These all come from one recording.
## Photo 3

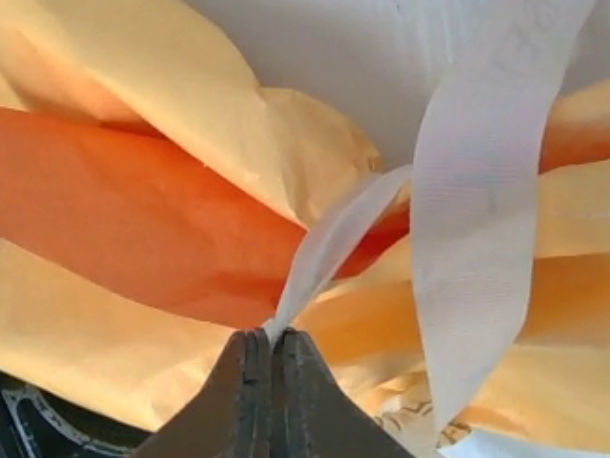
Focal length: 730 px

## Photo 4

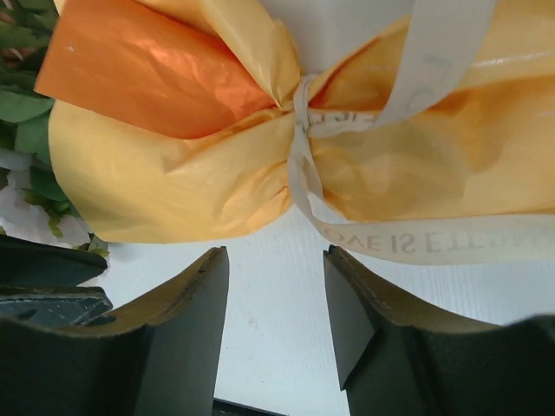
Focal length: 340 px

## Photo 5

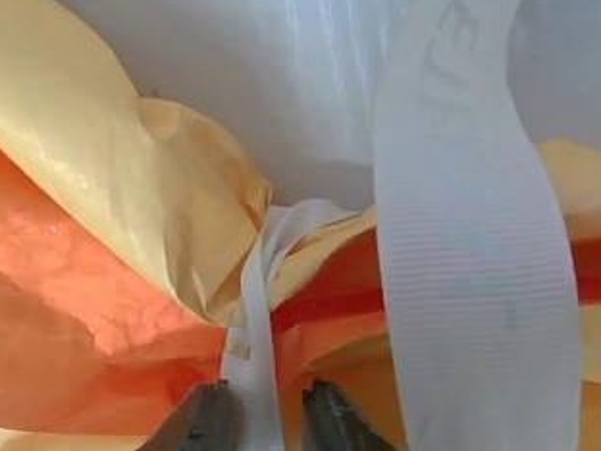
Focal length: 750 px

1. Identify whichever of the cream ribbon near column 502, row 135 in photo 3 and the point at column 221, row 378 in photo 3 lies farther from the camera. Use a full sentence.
For the cream ribbon near column 502, row 135 in photo 3 versus the point at column 221, row 378 in photo 3, the deeper object is the cream ribbon near column 502, row 135 in photo 3.
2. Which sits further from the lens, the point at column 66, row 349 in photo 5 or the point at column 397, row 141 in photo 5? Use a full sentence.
Between the point at column 397, row 141 in photo 5 and the point at column 66, row 349 in photo 5, the object deeper in the scene is the point at column 66, row 349 in photo 5.
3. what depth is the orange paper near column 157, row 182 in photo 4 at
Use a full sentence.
The orange paper near column 157, row 182 in photo 4 has a depth from the camera of 7.5 in.
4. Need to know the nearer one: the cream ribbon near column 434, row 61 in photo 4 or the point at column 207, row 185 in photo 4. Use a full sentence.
In the depth comparison of the cream ribbon near column 434, row 61 in photo 4 and the point at column 207, row 185 in photo 4, the closer one is the cream ribbon near column 434, row 61 in photo 4.
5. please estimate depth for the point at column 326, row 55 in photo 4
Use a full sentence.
Measured from the camera, the point at column 326, row 55 in photo 4 is 7.7 in away.
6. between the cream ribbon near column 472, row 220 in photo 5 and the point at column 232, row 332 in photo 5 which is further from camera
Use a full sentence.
Looking at the cream ribbon near column 472, row 220 in photo 5 and the point at column 232, row 332 in photo 5, the one further back is the point at column 232, row 332 in photo 5.
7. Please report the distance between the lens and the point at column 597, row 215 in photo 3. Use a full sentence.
The camera is separated from the point at column 597, row 215 in photo 3 by 6.5 in.
